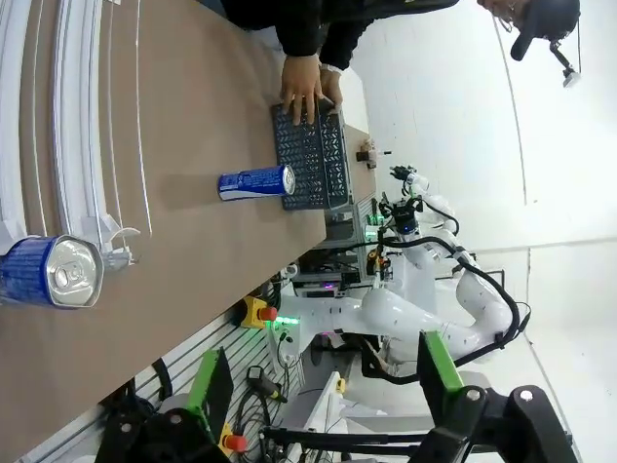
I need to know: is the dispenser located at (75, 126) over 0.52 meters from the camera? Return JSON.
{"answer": false}

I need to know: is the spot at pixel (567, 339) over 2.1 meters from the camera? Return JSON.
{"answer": true}

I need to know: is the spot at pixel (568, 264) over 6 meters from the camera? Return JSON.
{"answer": false}

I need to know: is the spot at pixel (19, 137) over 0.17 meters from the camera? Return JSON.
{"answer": true}

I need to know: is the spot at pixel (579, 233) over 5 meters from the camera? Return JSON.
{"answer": false}

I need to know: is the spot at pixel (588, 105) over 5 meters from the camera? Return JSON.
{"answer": false}

